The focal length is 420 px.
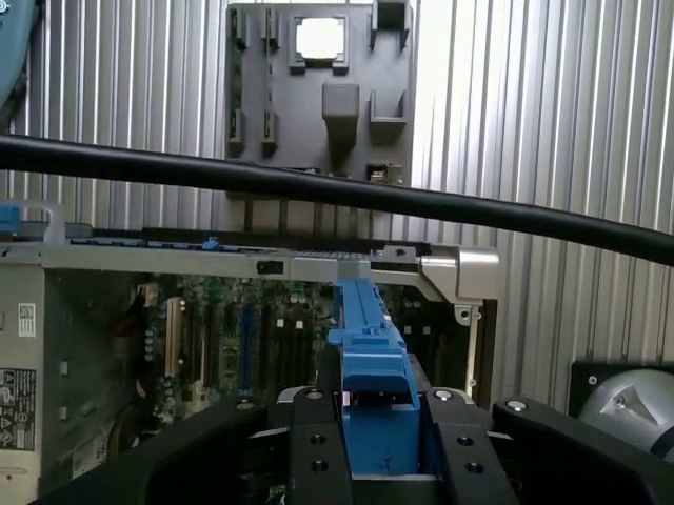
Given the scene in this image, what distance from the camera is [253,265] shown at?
1.003 feet

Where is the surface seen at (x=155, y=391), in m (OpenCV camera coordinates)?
(-0.202, 0.150, 0.458)

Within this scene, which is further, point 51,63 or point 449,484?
point 51,63

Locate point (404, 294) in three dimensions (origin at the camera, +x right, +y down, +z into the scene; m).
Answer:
(0.075, 0.041, 0.455)

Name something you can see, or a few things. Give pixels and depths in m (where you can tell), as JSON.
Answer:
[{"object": "black cable", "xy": [317, 188]}, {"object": "blue bracket", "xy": [371, 359], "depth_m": 0.118}, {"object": "motherboard", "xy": [243, 348], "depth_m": 0.454}]

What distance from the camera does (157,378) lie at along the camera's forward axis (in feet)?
1.502

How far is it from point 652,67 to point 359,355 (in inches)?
21.26

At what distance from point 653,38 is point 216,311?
57.4cm

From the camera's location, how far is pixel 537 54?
45.8cm

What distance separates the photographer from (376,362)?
11.8cm

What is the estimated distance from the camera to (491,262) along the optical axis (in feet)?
0.993

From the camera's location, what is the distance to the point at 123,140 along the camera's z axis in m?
0.468

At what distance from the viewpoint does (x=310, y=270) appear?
30.4 centimetres

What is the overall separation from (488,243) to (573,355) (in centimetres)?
16.2

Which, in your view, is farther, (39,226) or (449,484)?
(39,226)

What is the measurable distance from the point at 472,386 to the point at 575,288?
0.242 metres

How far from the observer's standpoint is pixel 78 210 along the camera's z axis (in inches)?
18.59

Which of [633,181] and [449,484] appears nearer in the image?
[449,484]
